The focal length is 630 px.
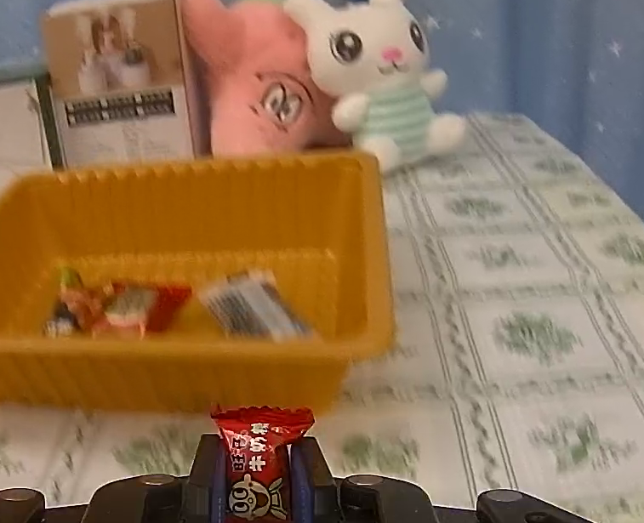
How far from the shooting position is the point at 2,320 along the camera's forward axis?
1.264 ft

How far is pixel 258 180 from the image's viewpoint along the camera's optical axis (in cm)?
43.6

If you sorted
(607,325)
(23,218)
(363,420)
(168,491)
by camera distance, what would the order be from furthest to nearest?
(23,218) → (607,325) → (363,420) → (168,491)

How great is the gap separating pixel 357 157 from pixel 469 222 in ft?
0.40

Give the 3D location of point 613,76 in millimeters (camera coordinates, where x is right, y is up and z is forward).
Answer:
(392, 248, 762)

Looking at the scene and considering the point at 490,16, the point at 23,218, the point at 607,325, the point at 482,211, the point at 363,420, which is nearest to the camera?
the point at 363,420

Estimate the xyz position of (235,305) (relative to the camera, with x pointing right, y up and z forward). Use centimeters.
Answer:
(-5.0, -2.5, 36.3)

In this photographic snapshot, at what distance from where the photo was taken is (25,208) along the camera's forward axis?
437 mm

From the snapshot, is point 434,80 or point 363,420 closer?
point 363,420

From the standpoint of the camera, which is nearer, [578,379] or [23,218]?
[578,379]

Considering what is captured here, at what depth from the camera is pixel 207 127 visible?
2.041ft

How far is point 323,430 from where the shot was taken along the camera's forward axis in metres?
0.30

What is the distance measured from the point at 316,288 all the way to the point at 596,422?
0.20m

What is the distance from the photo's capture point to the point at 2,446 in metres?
0.29

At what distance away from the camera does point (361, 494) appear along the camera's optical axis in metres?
0.10

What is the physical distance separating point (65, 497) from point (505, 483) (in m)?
0.20

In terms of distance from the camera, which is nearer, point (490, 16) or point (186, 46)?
point (186, 46)

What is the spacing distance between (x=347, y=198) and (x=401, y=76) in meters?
0.19

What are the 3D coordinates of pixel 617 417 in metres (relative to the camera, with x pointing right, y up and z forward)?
(0.153, -0.077, 0.295)

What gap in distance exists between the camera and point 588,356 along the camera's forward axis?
33.9cm

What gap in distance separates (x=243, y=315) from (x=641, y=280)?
271mm

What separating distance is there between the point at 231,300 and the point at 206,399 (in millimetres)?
78

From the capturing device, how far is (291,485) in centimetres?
12.1
